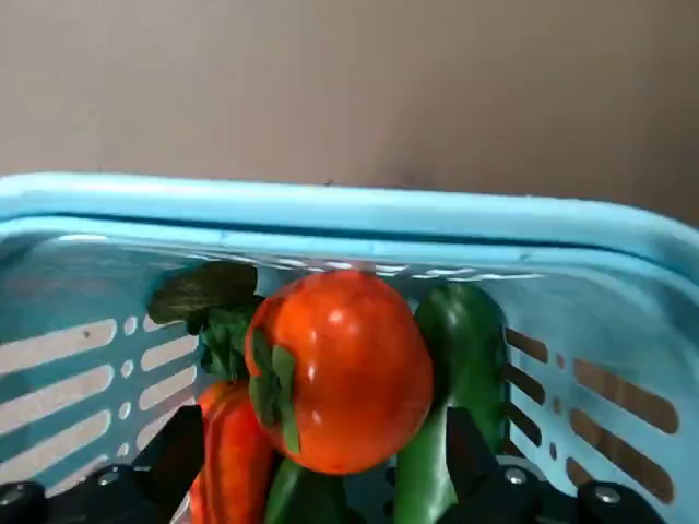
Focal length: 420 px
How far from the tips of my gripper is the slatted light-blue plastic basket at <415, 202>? Around 10.2 cm to the slatted light-blue plastic basket at <415, 202>.
